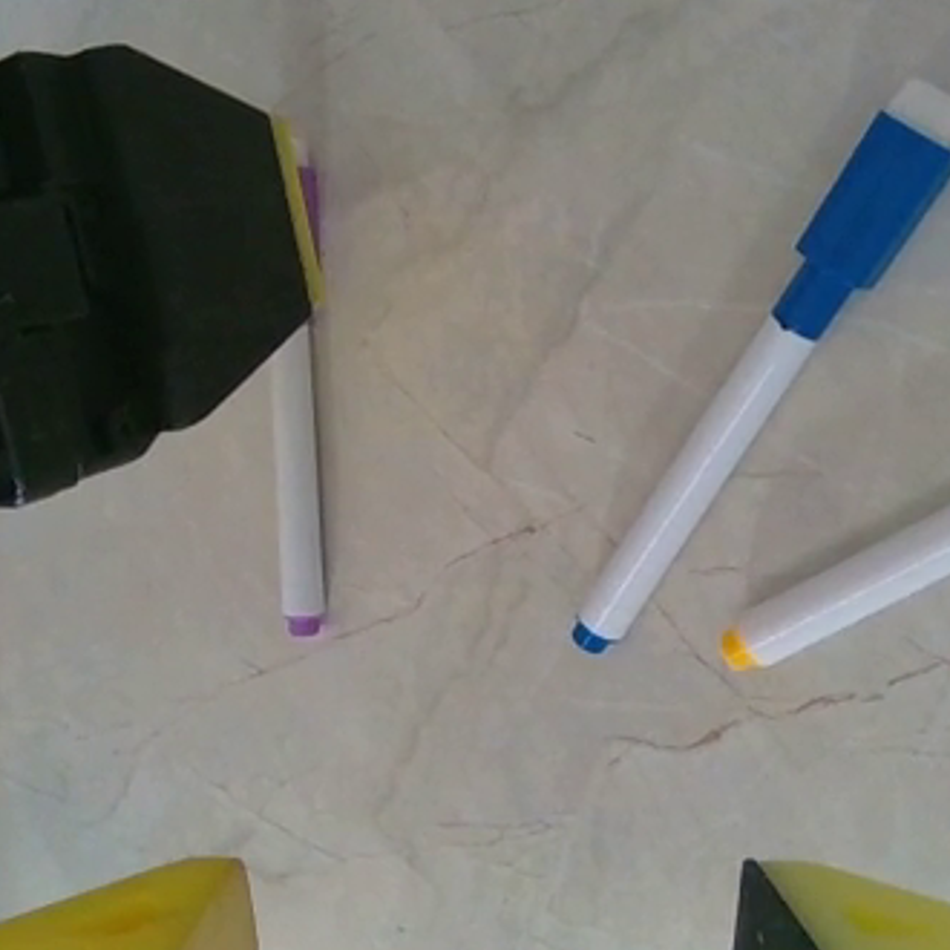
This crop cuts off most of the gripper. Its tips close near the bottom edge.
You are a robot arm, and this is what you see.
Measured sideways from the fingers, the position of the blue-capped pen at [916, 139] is 6.3 cm to the right.
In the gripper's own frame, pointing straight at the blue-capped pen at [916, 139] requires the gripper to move up.
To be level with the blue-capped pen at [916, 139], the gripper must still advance 10.4 cm.
